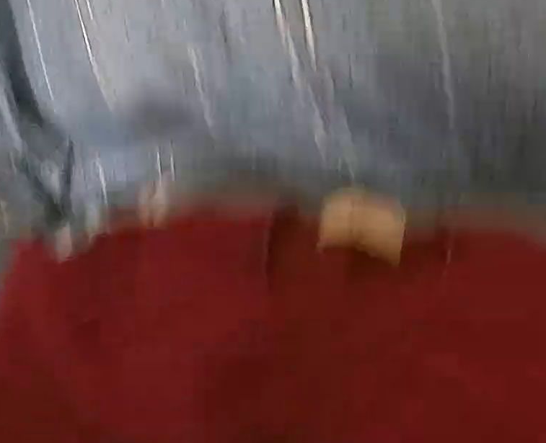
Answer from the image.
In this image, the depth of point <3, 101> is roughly 32 centimeters.
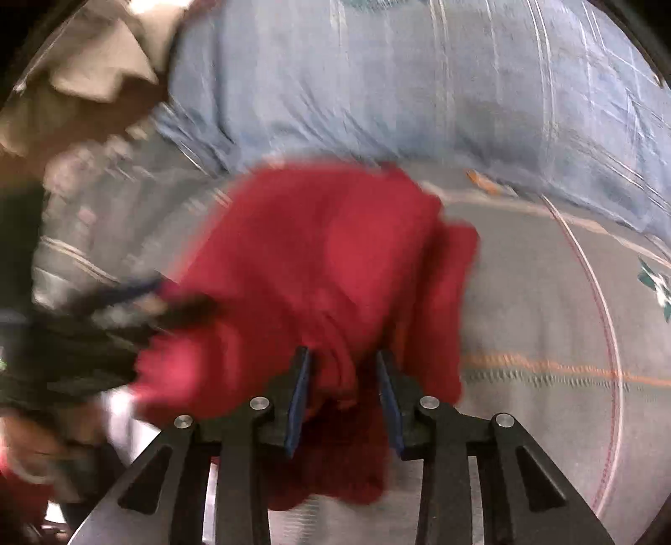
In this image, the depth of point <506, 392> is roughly 12 centimeters.
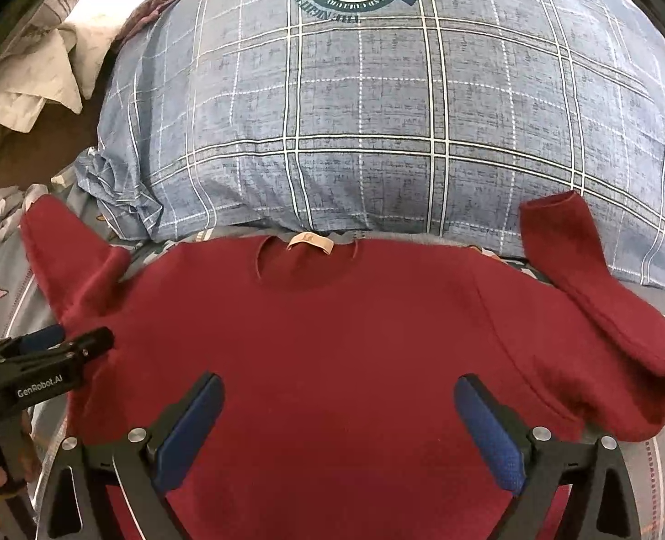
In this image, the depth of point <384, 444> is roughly 11 centimeters.
